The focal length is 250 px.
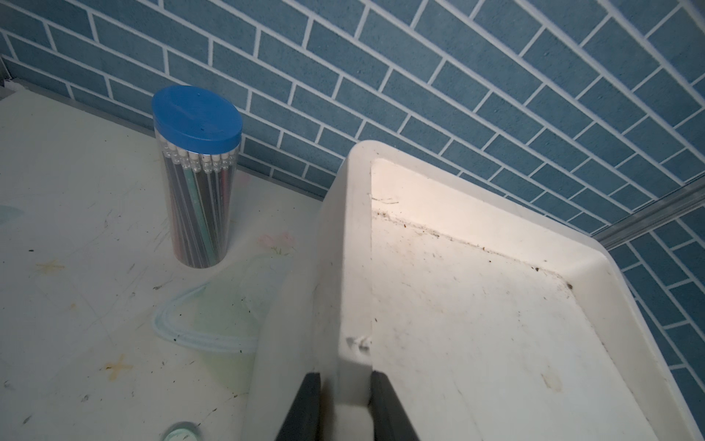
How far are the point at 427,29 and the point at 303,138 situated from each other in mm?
237

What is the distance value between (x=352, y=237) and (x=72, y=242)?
37.5 centimetres

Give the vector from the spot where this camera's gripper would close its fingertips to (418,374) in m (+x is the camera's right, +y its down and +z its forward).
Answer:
(0.034, 0.009, 0.019)

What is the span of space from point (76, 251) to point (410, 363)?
390 mm

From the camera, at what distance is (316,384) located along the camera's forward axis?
8.6 cm

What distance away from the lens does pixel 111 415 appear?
233mm

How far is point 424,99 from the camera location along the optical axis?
38.2 centimetres

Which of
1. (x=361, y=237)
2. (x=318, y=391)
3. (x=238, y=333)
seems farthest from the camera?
(x=238, y=333)

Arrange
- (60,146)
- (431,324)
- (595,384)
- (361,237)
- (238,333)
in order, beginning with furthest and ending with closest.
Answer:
(60,146)
(238,333)
(595,384)
(431,324)
(361,237)

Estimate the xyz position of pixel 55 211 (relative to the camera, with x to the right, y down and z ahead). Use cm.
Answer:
(-35.4, -3.0, 30.3)

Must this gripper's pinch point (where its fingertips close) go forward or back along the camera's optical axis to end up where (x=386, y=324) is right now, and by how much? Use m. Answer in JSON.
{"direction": "forward", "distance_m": 0.027}

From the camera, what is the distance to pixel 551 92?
0.366 meters

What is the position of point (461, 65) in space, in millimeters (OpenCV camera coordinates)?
(165, -225, 347)

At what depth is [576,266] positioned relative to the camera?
0.215m

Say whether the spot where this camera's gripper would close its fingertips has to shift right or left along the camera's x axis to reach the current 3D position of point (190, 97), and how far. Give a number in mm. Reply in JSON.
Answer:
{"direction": "left", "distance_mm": 132}

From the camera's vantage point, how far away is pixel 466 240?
19.1 centimetres

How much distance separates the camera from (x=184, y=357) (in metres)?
0.279

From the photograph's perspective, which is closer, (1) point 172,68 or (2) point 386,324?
(2) point 386,324

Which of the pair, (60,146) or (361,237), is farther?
(60,146)

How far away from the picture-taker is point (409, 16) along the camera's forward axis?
0.312m

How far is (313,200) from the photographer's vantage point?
1.607 feet

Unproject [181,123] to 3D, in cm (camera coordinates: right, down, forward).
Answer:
(-12.9, -8.3, 19.5)

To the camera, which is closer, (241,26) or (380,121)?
(241,26)

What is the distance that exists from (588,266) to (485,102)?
0.277 m

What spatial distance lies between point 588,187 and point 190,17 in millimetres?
729

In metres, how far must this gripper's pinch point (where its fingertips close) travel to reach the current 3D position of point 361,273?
0.037

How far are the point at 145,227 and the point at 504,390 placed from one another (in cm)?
42.0
